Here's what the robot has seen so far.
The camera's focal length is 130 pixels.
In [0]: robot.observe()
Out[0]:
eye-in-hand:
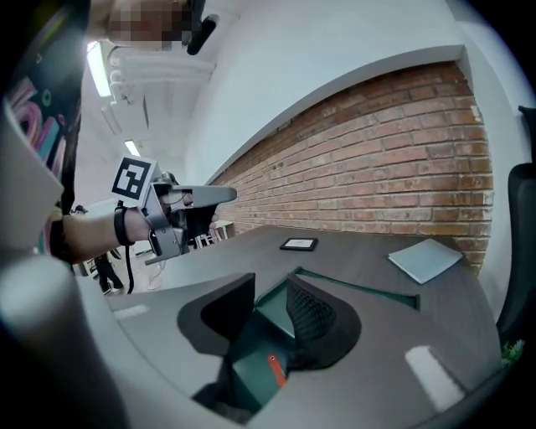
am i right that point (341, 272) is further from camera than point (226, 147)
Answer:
Nope.
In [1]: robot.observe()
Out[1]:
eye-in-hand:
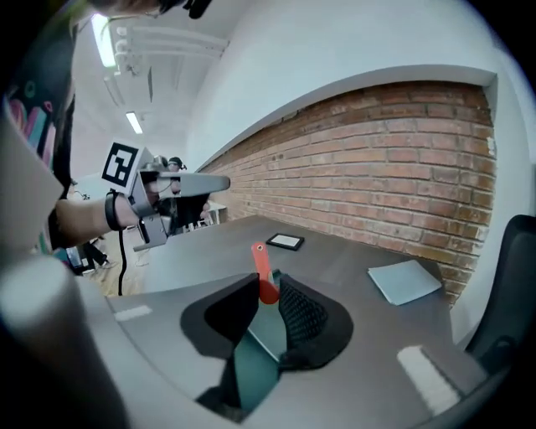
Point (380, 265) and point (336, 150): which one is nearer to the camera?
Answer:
Point (380, 265).
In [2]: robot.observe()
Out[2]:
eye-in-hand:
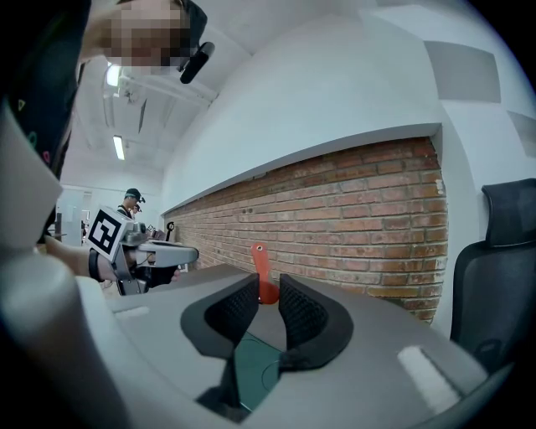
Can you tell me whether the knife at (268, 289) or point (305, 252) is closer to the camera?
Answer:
The knife at (268, 289).
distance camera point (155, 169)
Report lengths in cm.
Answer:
Around 330.9 cm.
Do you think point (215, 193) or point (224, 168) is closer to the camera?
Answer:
Point (224, 168).
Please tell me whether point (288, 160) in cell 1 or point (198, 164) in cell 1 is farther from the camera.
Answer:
Point (198, 164) in cell 1.
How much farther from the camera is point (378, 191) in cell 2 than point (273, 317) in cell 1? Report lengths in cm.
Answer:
18.3 cm.
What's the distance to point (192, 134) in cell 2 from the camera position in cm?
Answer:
Around 168.2 cm.
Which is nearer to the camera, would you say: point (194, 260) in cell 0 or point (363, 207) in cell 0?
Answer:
Point (363, 207) in cell 0.
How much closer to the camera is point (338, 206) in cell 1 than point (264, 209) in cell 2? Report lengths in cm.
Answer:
24.3 cm.
